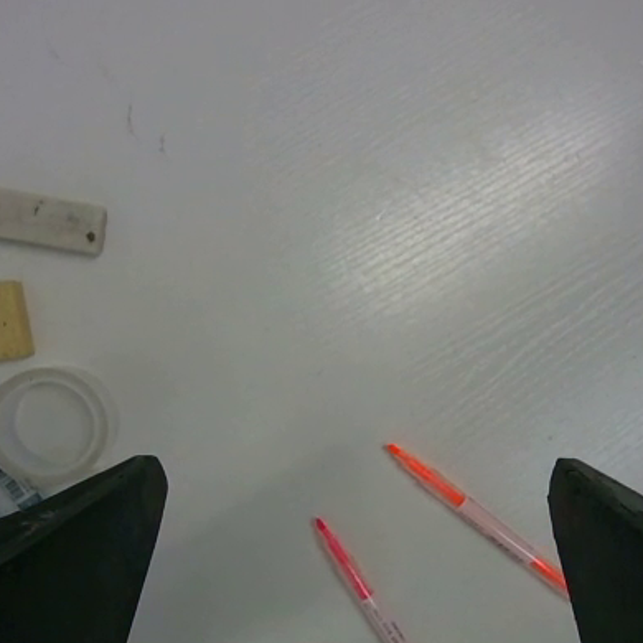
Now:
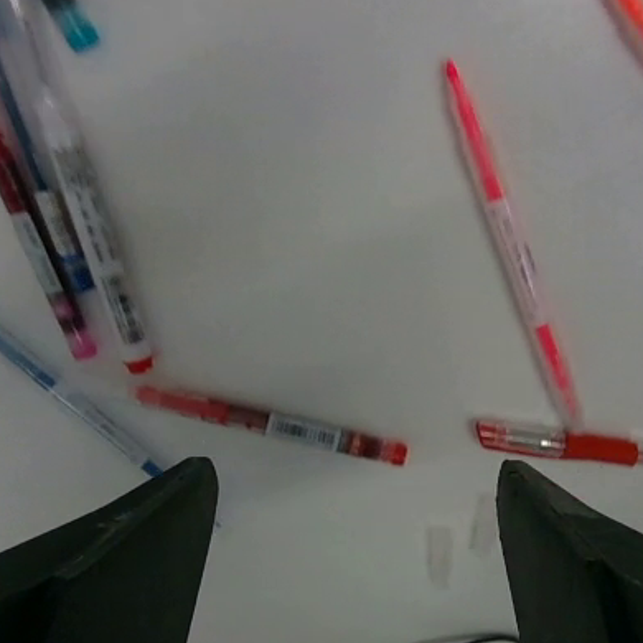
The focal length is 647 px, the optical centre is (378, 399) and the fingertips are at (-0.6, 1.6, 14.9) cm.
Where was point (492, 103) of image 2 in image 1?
[350, 538]
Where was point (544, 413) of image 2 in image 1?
out of view
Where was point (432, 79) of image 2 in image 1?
[308, 531]
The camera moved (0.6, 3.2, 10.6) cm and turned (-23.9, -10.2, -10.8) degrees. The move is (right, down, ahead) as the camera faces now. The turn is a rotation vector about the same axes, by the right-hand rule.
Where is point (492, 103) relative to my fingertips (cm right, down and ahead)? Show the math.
Same point in image 1: (350, 538)
Lens distortion: small
Corrected for the turn = (350, 538) rotated by (23.9, 10.2, 10.8) degrees = (467, 268)
Shift in y = 268 - 103 = 165 px
Pixels from centre = 268 - 399 = -131 px
Depth = (focal length * move down - pixels from centre * move ahead) / shift = (647 * 3.2 - (-131) * 10.6) / 165 = (2070.4 - (-1388.6)) / 165 = 3459 / 165 = 21.0 cm
Right of the camera = (x - centre x) * depth / focal length = (492 - 378) * 21.0 / 647 = 3.7 cm
Down from the camera = (y - centre y) * depth / focal length = (103 - 399) * 21.0 / 647 = -9.6 cm
Offset = (right, down, depth) - fingertips = (3.7, -9.6, 21.0) - (-0.6, 1.6, 14.9) = (4.3, -11.2, 6.1) cm
Between the fingers? no
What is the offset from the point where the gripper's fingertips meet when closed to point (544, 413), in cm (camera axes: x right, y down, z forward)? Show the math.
Same point in image 1: out of view, so can't triangulate
Depth: about 25.8 cm
Right of the camera = (x - centre x) * depth / focal length = (544 - 378) * 25.8 / 647 = 6.6 cm
Down from the camera = (y - centre y) * depth / focal length = (413 - 399) * 25.8 / 647 = 0.6 cm
Offset = (right, down, depth) - fingertips = (6.6, 0.6, 25.8) - (-0.6, 1.6, 14.9) = (7.2, -1.0, 10.9) cm
Between the fingers? no
